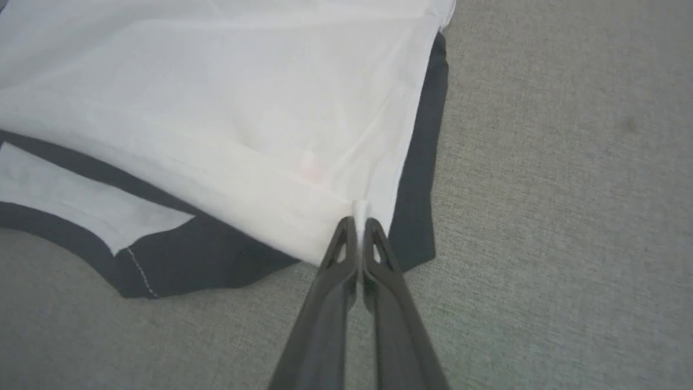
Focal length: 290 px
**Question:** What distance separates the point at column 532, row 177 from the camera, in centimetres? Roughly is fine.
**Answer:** Looks like 17 cm.

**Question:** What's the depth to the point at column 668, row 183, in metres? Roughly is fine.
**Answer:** Its depth is about 0.16 m.

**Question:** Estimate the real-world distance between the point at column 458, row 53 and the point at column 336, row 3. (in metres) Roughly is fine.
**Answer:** Roughly 0.09 m.

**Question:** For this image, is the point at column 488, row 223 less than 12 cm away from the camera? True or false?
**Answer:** False

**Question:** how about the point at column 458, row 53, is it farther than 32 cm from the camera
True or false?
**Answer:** False

